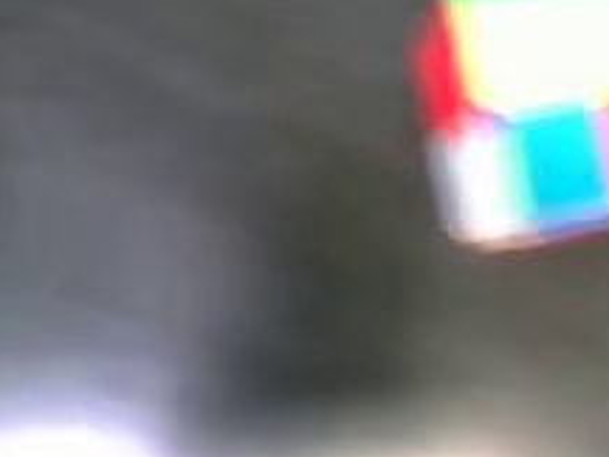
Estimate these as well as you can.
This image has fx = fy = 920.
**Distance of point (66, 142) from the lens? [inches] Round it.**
roughly 9 in

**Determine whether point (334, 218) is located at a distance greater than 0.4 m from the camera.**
no

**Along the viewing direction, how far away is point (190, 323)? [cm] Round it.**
roughly 23 cm

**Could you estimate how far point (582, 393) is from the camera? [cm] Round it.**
roughly 23 cm

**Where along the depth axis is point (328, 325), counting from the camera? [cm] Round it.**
roughly 23 cm

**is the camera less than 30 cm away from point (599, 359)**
yes

